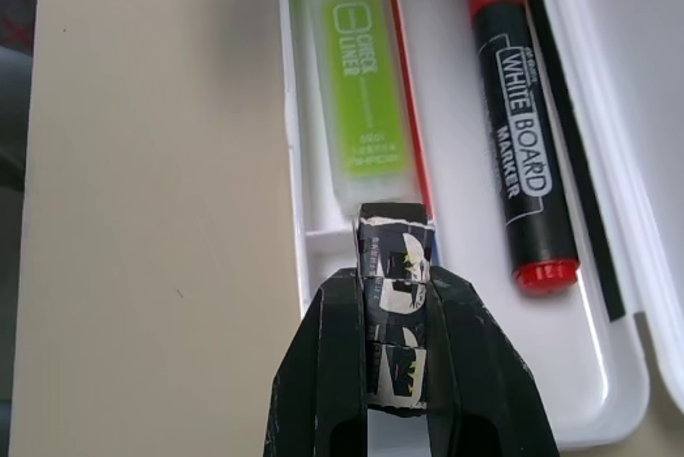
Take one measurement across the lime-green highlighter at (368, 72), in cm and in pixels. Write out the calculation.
Actual size: about 2.5 cm
Edges: (320, 79), (399, 69)
Size in pixels = sqrt((399 - 320)^2 + (79 - 69)^2) = 80 px
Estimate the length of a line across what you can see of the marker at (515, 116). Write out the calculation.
Actual size: about 1.6 cm
Edges: (491, 121), (546, 112)
Size in pixels = sqrt((546 - 491)^2 + (121 - 112)^2) = 56 px
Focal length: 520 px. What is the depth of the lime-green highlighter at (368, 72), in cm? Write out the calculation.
Distance = focal length * actual size / size in pixels = 520 * 2.5 / 80 = 16.2 cm
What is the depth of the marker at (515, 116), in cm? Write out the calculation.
Distance = focal length * actual size / size in pixels = 520 * 1.6 / 56 = 14.9 cm
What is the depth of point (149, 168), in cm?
16.8
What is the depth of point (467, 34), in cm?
17.7
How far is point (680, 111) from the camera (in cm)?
12.9
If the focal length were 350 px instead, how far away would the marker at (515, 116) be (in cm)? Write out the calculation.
Distance = focal length * actual size / size in pixels = 350 * 1.6 / 56 = 10.0 cm
